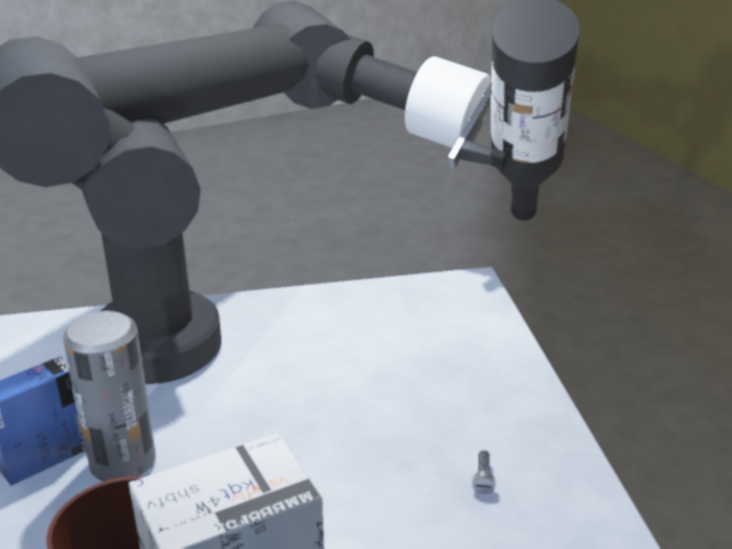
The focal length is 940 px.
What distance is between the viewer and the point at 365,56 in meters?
0.996

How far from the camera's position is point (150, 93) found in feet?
2.655

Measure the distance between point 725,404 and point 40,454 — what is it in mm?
1932

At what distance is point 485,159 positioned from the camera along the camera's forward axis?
94.0cm

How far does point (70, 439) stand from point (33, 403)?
53mm

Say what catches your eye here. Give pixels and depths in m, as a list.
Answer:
- can (110, 395): 0.704 m
- box (32, 420): 0.739 m
- bottle (532, 93): 0.837 m
- bolt (484, 475): 0.729 m

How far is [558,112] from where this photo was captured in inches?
34.37

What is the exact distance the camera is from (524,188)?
99.9cm

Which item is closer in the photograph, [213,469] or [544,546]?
[213,469]

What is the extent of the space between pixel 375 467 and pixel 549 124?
0.361 meters

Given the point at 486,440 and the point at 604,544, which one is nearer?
the point at 604,544

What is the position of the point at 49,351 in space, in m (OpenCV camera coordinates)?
(-0.303, 0.074, 0.908)

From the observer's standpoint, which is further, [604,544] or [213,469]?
[604,544]

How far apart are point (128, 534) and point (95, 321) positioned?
6.33 inches

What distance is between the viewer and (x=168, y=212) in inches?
31.17

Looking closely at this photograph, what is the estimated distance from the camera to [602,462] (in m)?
0.768

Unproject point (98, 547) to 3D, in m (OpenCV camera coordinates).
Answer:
(-0.180, 0.184, 0.639)

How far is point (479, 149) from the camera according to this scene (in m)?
0.935
